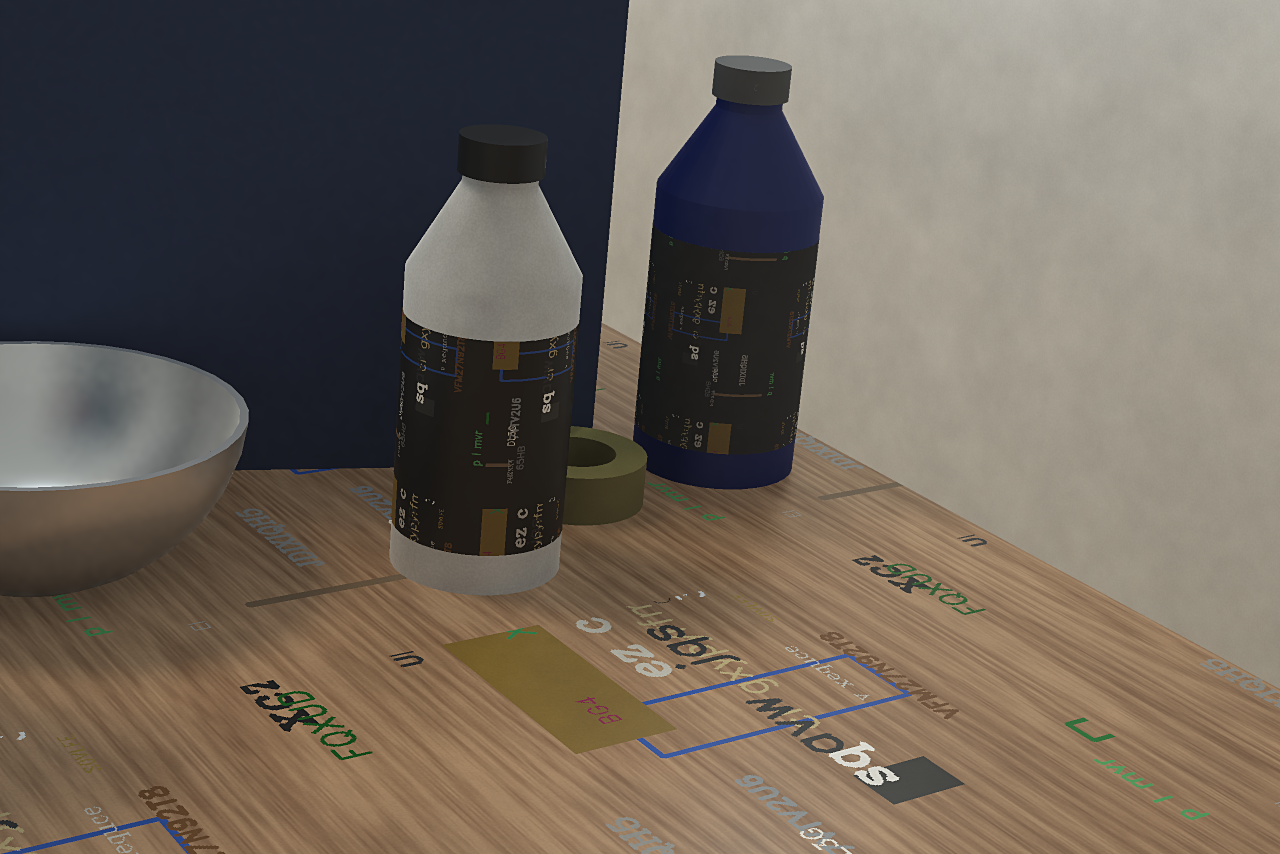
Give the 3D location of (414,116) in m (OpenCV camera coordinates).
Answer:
(-0.084, -0.116, 0.848)

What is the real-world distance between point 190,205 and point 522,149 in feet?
0.499

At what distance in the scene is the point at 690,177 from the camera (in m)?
0.876

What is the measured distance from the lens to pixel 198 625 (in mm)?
750

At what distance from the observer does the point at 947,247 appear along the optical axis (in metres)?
1.237

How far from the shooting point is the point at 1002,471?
1.224 metres

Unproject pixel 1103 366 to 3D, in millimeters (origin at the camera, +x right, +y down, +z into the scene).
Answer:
(235, -31, 1152)

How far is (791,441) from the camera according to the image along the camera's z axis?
0.920m

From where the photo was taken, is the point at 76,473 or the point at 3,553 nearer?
the point at 3,553

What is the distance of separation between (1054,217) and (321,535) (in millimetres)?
495

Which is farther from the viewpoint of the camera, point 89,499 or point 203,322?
point 203,322

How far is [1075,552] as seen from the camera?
1.186 meters

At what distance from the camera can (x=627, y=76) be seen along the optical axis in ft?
4.815

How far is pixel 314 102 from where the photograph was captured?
836mm

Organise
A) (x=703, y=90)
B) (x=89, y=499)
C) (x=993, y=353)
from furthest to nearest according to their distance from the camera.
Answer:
(x=703, y=90) > (x=993, y=353) > (x=89, y=499)

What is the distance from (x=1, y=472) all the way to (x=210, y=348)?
90 millimetres

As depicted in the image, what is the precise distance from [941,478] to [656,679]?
550mm
